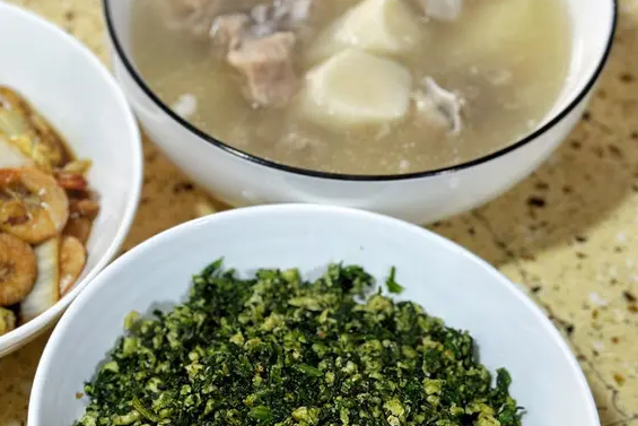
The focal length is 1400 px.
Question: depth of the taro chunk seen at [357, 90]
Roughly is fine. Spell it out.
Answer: Five hundred forty-seven millimetres.

